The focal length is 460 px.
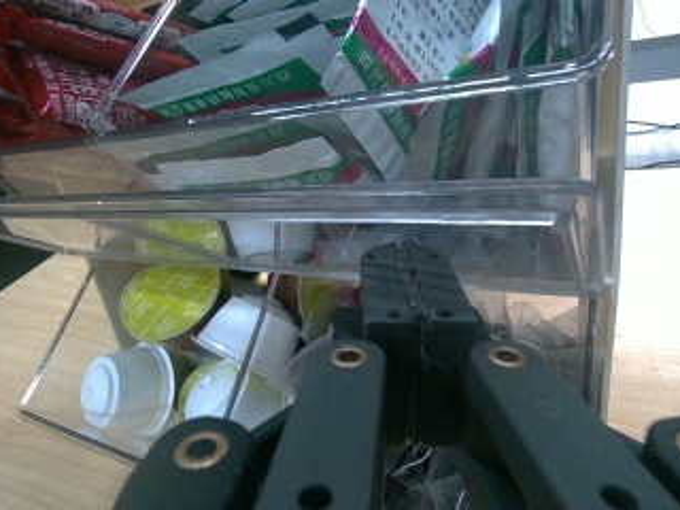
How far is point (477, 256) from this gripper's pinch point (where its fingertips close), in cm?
2.8

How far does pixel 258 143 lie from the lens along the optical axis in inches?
4.53

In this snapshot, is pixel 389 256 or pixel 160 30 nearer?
pixel 389 256

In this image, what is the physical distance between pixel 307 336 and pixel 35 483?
22.4 centimetres

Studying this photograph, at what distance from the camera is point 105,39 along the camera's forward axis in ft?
0.460

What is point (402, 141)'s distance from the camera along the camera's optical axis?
0.416ft

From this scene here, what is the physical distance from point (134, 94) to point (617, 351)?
0.895 feet

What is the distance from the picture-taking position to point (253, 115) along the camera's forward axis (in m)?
0.106

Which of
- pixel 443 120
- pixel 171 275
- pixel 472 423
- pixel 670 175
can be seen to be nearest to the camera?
pixel 472 423

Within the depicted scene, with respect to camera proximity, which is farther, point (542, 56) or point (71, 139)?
point (71, 139)

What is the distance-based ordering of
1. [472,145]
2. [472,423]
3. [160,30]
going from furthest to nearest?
[160,30]
[472,145]
[472,423]

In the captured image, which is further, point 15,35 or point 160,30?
point 160,30

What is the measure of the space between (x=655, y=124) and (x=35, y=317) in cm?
224.0

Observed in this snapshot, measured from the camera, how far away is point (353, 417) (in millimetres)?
58

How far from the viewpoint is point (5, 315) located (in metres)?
0.515

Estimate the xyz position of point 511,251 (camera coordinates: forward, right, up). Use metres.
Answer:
(0.116, 0.044, 0.001)

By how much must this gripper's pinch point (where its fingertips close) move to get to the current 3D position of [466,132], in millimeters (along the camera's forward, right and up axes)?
(3, 18, 37)

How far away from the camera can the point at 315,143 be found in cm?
11.1

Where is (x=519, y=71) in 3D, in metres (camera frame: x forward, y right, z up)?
(0.073, 0.029, 0.030)

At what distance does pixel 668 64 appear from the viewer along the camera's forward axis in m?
1.667

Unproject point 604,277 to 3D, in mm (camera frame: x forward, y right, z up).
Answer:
(112, 66, -6)

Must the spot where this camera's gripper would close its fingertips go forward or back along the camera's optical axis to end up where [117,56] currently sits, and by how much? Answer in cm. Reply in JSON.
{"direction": "forward", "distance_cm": 3.2}

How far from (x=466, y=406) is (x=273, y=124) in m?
0.073

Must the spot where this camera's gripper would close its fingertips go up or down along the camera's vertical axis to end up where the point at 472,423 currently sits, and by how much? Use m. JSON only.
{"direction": "down", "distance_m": 0.020}

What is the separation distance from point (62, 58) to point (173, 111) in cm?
3.3

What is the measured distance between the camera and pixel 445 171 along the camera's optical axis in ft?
0.406

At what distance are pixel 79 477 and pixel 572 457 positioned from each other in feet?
1.095
